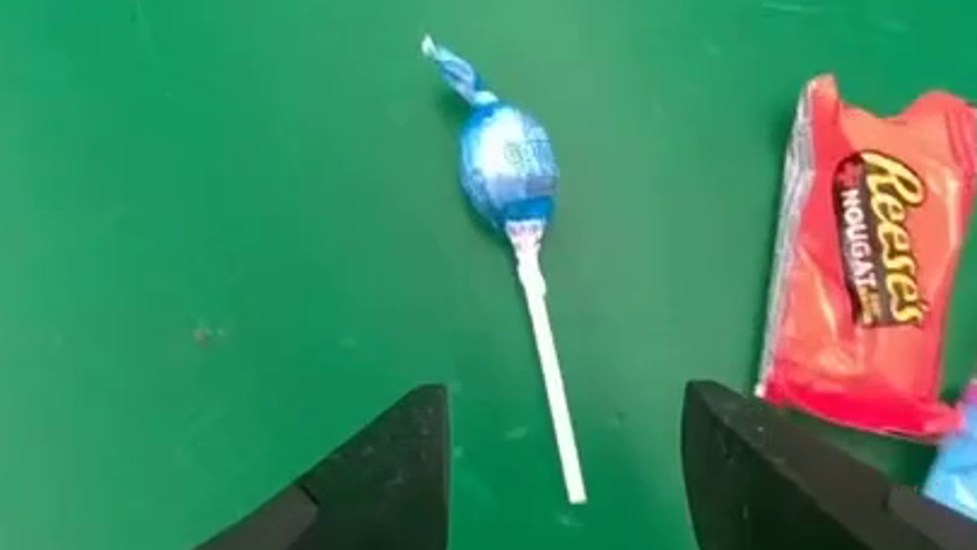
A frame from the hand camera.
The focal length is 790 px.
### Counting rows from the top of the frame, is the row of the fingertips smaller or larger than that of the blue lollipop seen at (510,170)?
Larger

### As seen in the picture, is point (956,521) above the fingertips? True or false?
False

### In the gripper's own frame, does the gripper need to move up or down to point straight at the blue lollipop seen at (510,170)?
Up

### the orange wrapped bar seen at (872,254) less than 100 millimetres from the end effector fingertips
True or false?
True

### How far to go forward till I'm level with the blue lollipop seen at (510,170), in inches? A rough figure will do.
2 inches

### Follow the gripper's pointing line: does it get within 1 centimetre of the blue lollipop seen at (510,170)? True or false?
False

